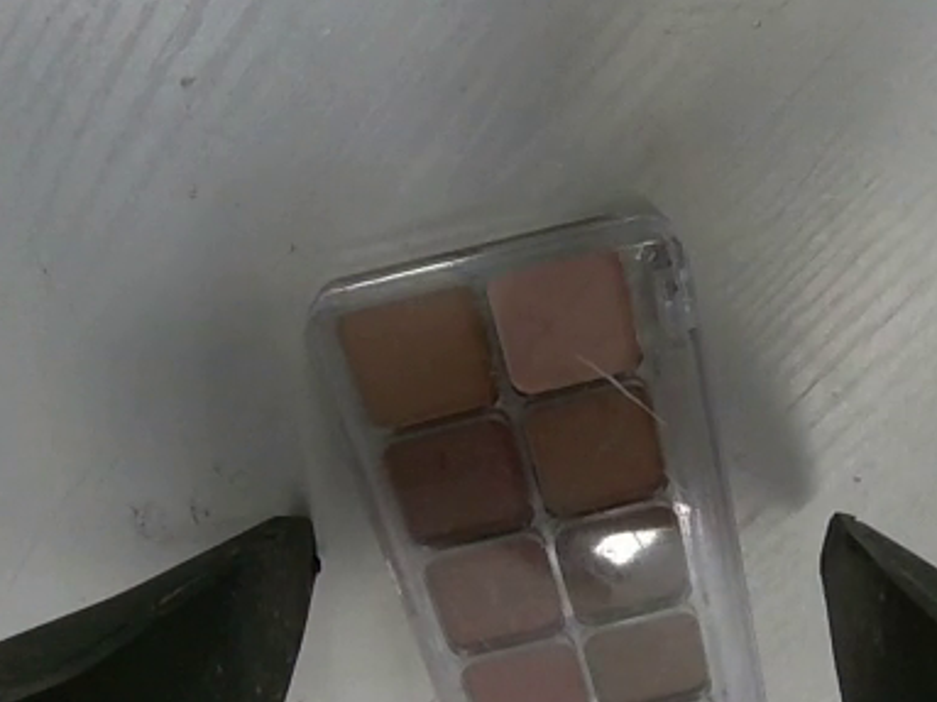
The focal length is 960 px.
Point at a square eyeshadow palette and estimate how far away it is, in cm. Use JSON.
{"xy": [514, 382], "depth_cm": 13.7}
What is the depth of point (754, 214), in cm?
13.4
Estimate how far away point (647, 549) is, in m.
0.15
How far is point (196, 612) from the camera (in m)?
0.11
